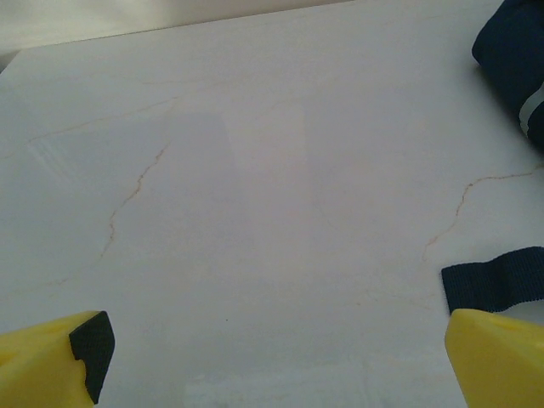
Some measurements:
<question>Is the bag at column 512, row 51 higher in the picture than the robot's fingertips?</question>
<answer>Yes.</answer>
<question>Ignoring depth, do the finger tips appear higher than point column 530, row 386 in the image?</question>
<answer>Yes.</answer>
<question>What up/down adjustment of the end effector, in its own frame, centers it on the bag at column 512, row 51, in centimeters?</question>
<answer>Up: 6.8 centimeters.</answer>
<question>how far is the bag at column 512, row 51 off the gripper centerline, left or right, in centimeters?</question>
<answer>Right: 15.7 centimeters.</answer>
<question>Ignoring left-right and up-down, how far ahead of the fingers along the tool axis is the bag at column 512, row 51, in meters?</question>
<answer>0.175 meters.</answer>
